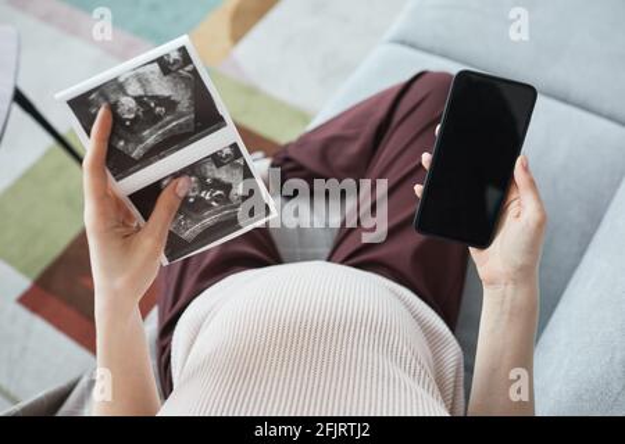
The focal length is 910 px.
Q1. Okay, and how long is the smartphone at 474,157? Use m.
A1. 0.168 metres or so.

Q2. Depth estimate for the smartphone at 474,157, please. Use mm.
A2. I'd estimate 906 millimetres.

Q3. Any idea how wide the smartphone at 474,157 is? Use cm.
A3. I'd say 8.1 centimetres.

